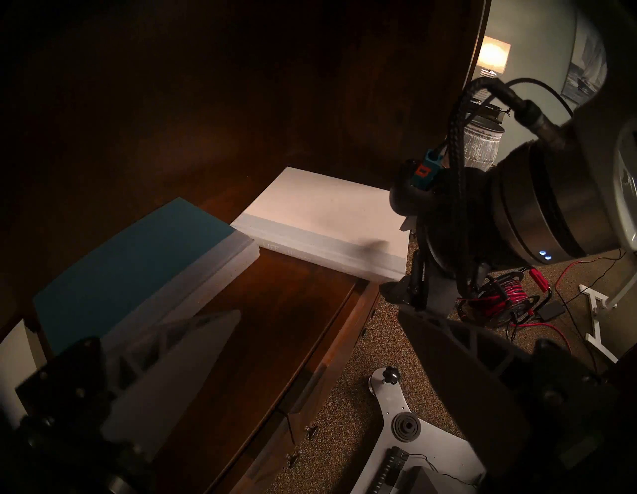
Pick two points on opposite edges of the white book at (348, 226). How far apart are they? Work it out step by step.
Physical size: about 23.6 cm
Opposite edges: (256, 198), (407, 244)
Size in pixels = sqrt((407 - 256)^2 + (244 - 198)^2) = 158 px
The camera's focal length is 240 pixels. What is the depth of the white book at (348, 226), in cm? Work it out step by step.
Distance = focal length * physical size / size in pixels = 240 * 23.6 / 158 = 35.8 cm
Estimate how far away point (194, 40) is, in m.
0.25
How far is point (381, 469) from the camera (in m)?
0.63
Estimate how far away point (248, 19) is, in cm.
29.0
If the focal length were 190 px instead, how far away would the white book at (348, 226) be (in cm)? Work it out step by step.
Distance = focal length * physical size / size in pixels = 190 * 23.6 / 158 = 28.4 cm
